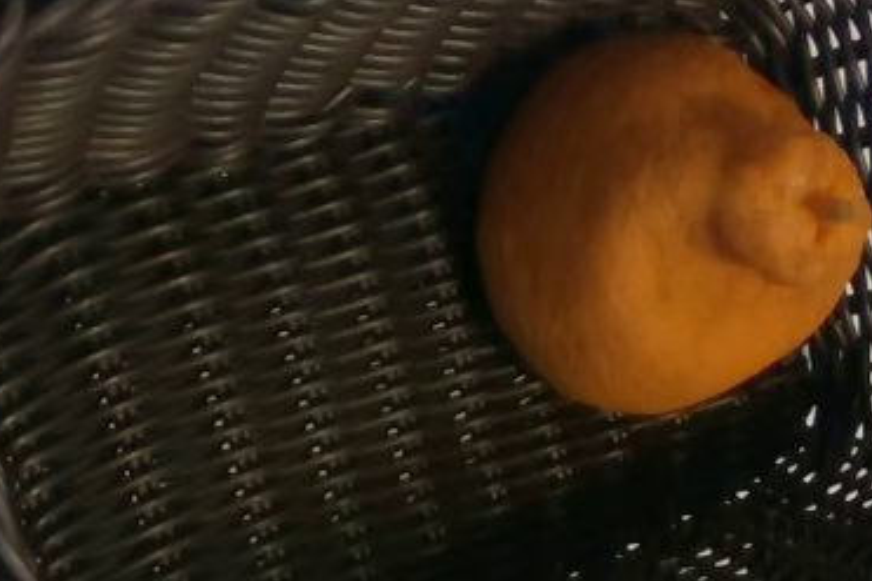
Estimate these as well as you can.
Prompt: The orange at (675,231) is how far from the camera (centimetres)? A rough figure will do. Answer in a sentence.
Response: The camera sees the orange at (675,231) at a depth of 26 cm.

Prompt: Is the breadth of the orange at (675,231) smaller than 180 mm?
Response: Yes.

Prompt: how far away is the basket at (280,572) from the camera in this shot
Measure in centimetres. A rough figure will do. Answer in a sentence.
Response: From the viewpoint of this photo, the basket at (280,572) is 28 cm away.

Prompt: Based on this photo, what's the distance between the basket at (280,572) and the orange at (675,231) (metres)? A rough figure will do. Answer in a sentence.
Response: Taking depth into account, the basket at (280,572) and the orange at (675,231) are 0.12 m apart.

